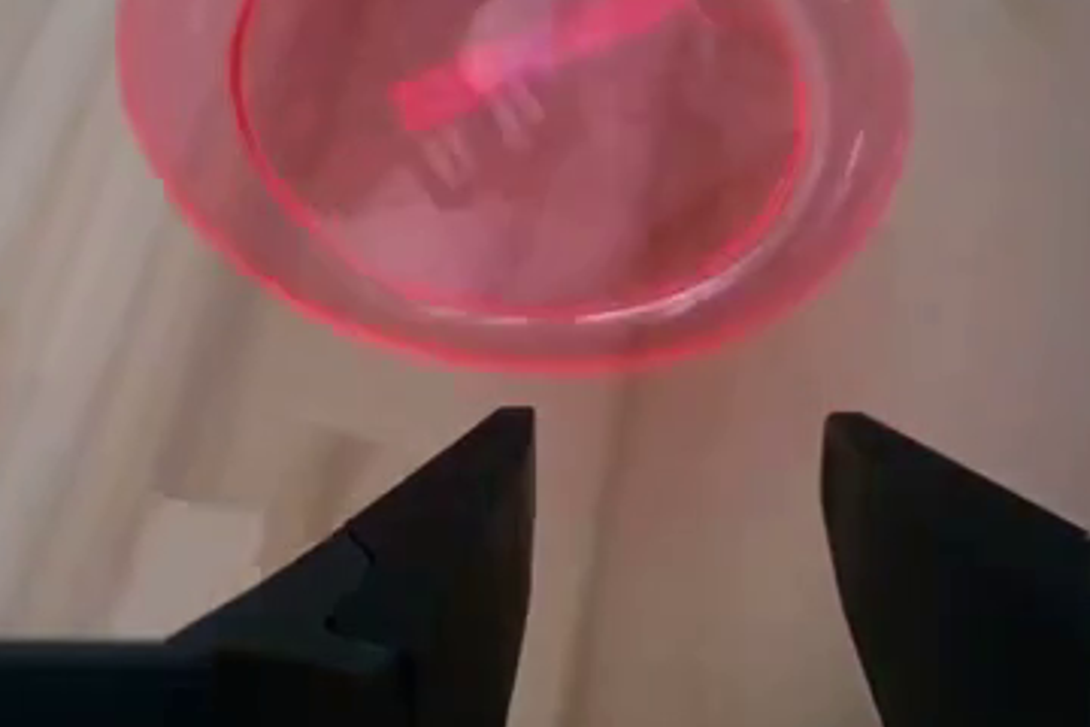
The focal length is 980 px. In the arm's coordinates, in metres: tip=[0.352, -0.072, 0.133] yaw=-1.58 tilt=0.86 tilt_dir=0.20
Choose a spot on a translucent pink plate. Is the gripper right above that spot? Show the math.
Translucent pink plate: pixel (516, 71)
Going straight down, the gripper lands at: (788, 654)
Gap right in the image ≈ -0.042 m
Gap up in the image ≈ 0.108 m
Image right, in the arm's axes = (cos(yaw), sin(yaw)) = (cos(-1.58), sin(-1.58)) = (-0.009, -1.000)
Image up, in the arm's axes = (-sin(yaw), cos(yaw)) = (1.000, -0.009)
Move = gap right × image right + gap up × image up = -0.042 × (-0.009, -1.000) + 0.108 × (1.000, -0.009) = (0.108, 0.041) m
Target = tip + move = (0.352, -0.072) + (0.108, 0.041) = (0.460, -0.031) m
Distance to move = √(0.108² + 0.041²) = 0.116 m
Lined up (within 0.02 m)? 0.116 ≥ 0.02, so no
